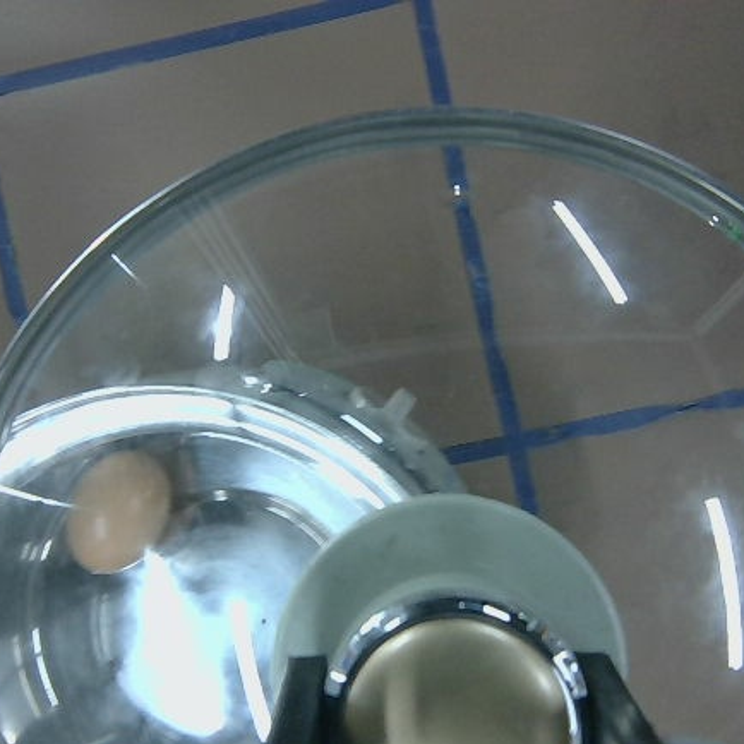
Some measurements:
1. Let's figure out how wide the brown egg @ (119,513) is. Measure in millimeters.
I'd estimate 39mm.
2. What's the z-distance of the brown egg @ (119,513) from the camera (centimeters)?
Around 26.6cm.
